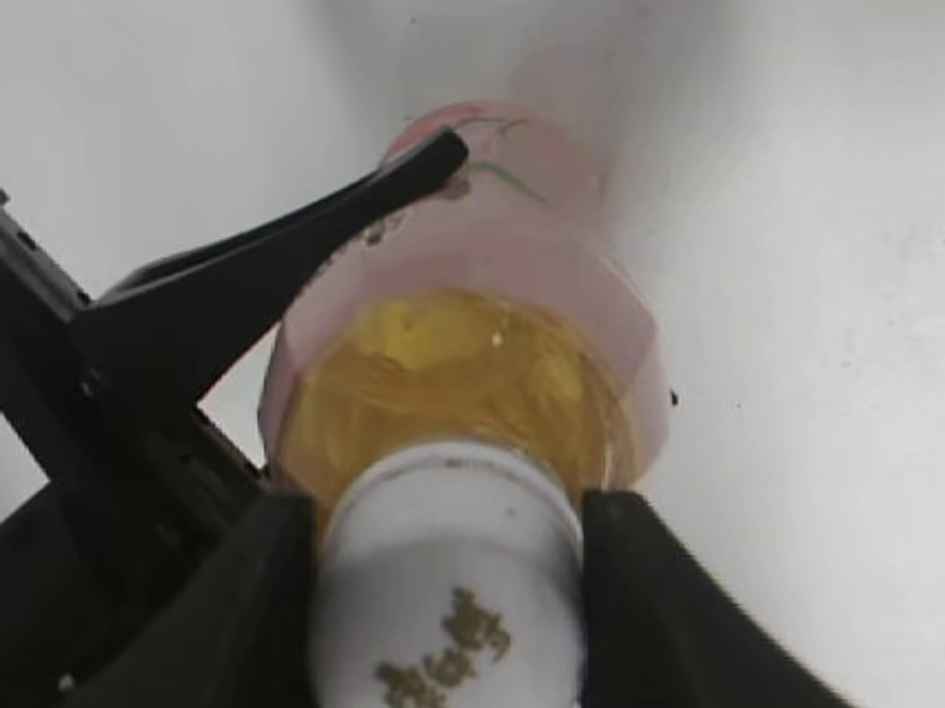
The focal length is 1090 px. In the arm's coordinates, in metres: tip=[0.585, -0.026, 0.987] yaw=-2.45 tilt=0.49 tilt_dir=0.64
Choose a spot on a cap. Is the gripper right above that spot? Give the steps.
Cap: pixel (446, 618)
Going straight down, the gripper lands at: (451, 572)
Error right in the image ≈ 0.004 m
Error up in the image ≈ 0.002 m
Image right, in the arm's axes = (cos(yaw), sin(yaw)) = (cos(-2.45), sin(-2.45)) = (-0.770, -0.638)
Image up, in the arm's axes = (-sin(yaw), cos(yaw)) = (0.638, -0.770)
Move = error right * image right + error up * image up = 0.004 * (-0.770, -0.638) + 0.002 * (0.638, -0.770) = (-0.002, -0.004) m
New position = tip + move = (0.585, -0.026) + (-0.002, -0.004) = (0.583, -0.030) m
Length of the move = sqrt((-0.002)^2 + (-0.004)^2) = 0.004 m
Lined up (within 0.02 m)? 0.004 < 0.02, so yes
